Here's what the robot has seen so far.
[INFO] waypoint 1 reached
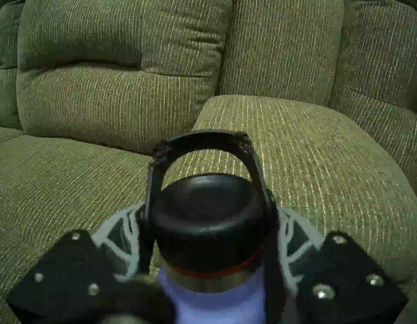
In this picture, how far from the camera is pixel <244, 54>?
Looking through the camera, pixel <244, 54> is about 46 centimeters away.

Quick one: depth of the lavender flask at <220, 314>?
The depth at the lavender flask at <220, 314> is 8 centimeters.

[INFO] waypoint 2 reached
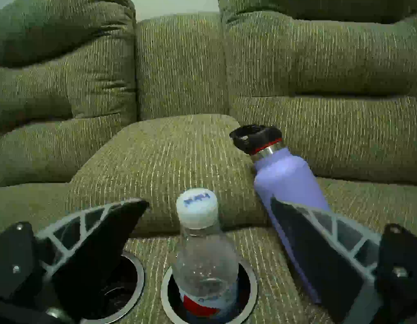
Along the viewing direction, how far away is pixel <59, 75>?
From where the picture was taken, pixel <59, 75> is about 50 centimeters away.

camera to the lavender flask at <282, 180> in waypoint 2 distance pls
Measured from the camera, the lavender flask at <282, 180> in waypoint 2 is 23 centimeters away.

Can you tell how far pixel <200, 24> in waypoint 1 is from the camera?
Looking through the camera, pixel <200, 24> in waypoint 1 is about 38 centimeters away.

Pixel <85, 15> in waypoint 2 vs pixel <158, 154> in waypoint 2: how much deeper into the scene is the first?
The depth offset of pixel <85, 15> in waypoint 2 relative to pixel <158, 154> in waypoint 2 is 13 centimeters.

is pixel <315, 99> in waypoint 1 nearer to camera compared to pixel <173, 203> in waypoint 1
No.

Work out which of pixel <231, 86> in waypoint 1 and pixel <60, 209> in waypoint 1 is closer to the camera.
Of pixel <231, 86> in waypoint 1 and pixel <60, 209> in waypoint 1, the shallower in depth is pixel <60, 209> in waypoint 1.

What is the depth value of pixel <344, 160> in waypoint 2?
The depth of pixel <344, 160> in waypoint 2 is 45 centimeters.

